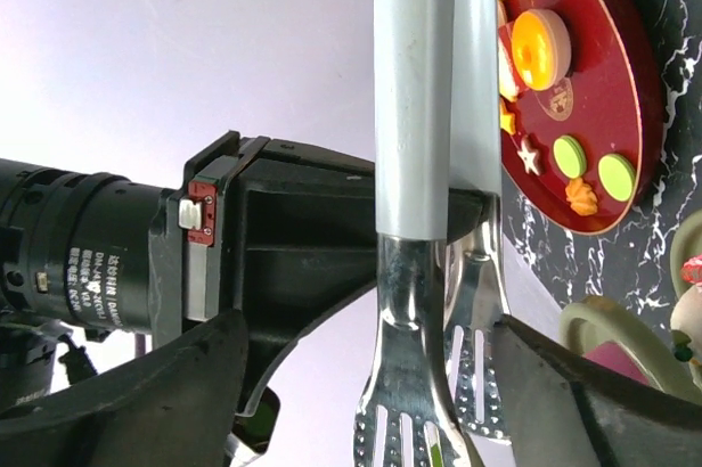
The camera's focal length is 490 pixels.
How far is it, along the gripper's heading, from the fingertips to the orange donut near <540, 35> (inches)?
12.9 in
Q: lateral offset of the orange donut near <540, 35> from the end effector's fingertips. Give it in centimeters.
Right by 14.1 cm
